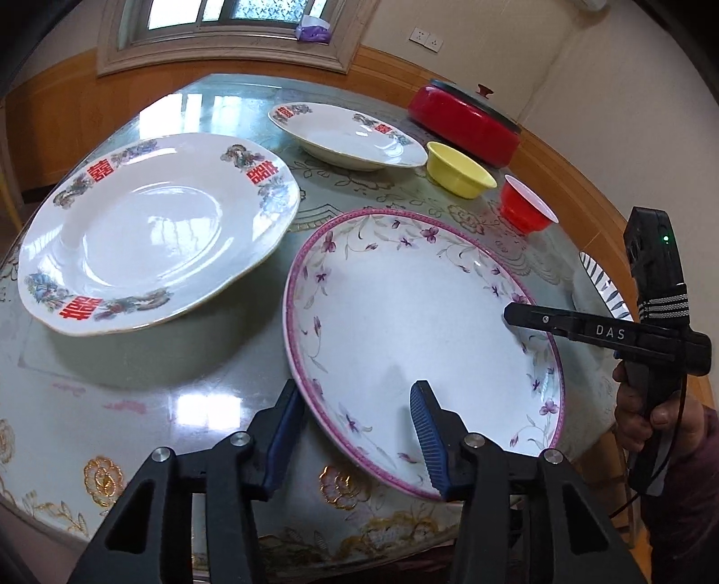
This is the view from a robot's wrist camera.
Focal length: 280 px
Tell me the distance from the viewpoint to the point at <270, 537>. Tell me briefly. -> Depth: 8.7 cm.
Range to the table seen at <135, 396>? Tell me briefly. -> Roughly 9.6 cm.
Tell me if the point at <387, 184> is nearer to the camera than 50 cm. Return a boolean. -> true
The bigger red-lettered plate seen at <153, 233> and the point at <564, 196>: which of them is farther from the lens? Tell me briefly. -> That would be the point at <564, 196>.
